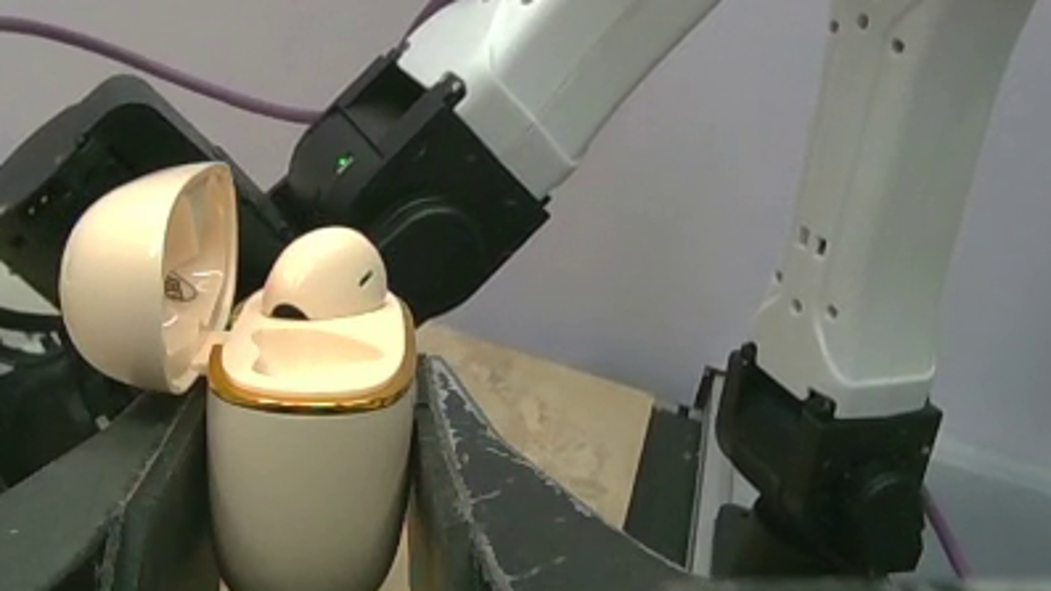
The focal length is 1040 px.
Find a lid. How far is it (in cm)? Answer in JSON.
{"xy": [149, 258], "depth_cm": 10.1}
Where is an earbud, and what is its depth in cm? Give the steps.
Position in the image: (332, 274)
Edges: (271, 274), (385, 274)
Span in pixels = 385 - 271 = 114 px
Actual span ≈ 1.5 cm
Depth = focal length * actual span / span in pixels = 1040 * 1.5 / 114 = 13.7 cm
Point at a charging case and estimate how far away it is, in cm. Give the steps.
Position in the image: (308, 398)
Edges: (145, 176), (391, 563)
Span in pixels = sqrt((391 - 145)^2 + (563 - 176)^2) = 459 px
Actual span ≈ 4.9 cm
Depth = focal length * actual span / span in pixels = 1040 * 4.9 / 459 = 11.1 cm
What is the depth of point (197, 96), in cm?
86.5
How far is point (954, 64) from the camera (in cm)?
36.5
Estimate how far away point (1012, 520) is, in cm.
65.0
